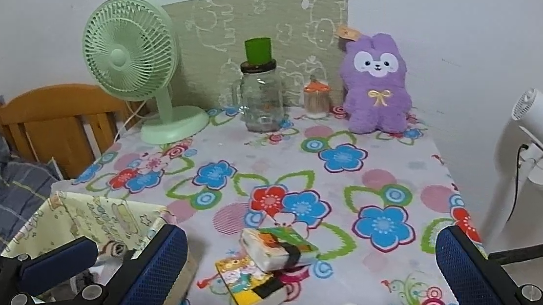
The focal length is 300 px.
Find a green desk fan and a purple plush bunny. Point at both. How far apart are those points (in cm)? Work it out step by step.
Green desk fan: at (130, 46), depth ≈ 45.3 cm
Purple plush bunny: at (374, 66), depth ≈ 58.3 cm
Offset in the image plane ≈ 45.4 cm
Depth offset = 58.3 - 45.3 = 13.0 cm
Total distance = √(offset in the image plane² + depth offset²) = √(45.4² + 13.0²) = 47.2 cm
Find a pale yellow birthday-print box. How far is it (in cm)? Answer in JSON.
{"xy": [64, 218], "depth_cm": 28.9}
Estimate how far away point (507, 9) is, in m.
0.569
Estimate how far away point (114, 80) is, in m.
0.487
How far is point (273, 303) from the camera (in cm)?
26.8
